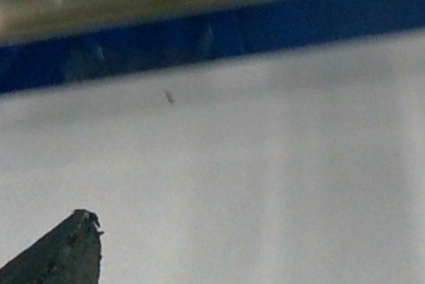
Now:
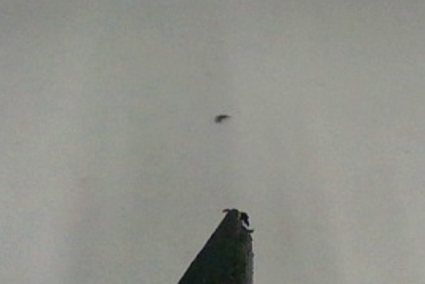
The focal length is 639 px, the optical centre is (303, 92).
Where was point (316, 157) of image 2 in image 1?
out of view
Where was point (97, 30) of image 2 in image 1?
[228, 195]
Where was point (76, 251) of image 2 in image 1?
out of view
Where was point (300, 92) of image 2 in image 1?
out of view
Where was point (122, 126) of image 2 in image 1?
out of view
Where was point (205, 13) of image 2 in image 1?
[337, 164]
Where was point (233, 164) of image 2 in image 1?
out of view
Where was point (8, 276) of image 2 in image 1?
out of view
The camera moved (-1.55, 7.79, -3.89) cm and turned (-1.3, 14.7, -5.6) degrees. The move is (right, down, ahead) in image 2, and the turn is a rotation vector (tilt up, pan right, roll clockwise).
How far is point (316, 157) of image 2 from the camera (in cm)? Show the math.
Same point in image 1: out of view, so can't triangulate
Estimated depth ~ 31.7 cm
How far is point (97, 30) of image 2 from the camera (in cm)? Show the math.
Same point in image 1: (228, 195)
Lens distortion: small
Without the rotation = (228, 195) rotated by (1.3, -14.7, 5.6) degrees = (44, 170)
Shift in y = 170 - 30 = 140 px
Pixels from centre = 170 - 92 = 78 px
Depth = (focal length * move down - pixels from centre * move ahead) / shift = (639 * 7.79 - 78 * (-3.89)) / 140 = (4977.81 - (-303.42)) / 140 = 5281.23 / 140 = 37.7 cm
